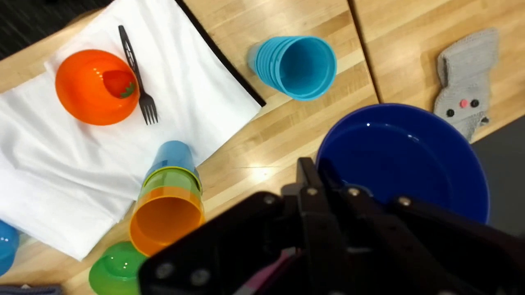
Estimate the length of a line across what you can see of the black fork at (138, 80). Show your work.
Real span ~ 16.7 cm
Opposite edges: (120, 25), (153, 123)
Span in pixels = sqrt((153 - 120)**2 + (123 - 25)**2) = 103 px
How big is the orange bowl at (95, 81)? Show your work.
Real span ~ 11.7 cm
Opposite edges: (88, 50), (105, 124)
Span in pixels = sqrt((105 - 88)**2 + (124 - 50)**2) = 76 px
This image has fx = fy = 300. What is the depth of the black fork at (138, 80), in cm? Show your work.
Distance = focal length * real span / span in pixels = 300 * 16.7 / 103 = 48.6 cm
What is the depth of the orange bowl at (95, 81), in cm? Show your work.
Distance = focal length * real span / span in pixels = 300 * 11.7 / 76 = 46.2 cm
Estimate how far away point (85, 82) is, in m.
0.488
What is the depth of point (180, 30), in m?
0.507
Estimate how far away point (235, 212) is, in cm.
10.9
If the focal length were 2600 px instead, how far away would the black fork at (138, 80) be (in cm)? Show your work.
Distance = focal length * real span / span in pixels = 2600 * 16.7 / 103 = 421.6 cm
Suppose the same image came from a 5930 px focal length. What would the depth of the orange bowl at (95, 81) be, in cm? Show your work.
Distance = focal length * real span / span in pixels = 5930 * 11.7 / 76 = 912.9 cm
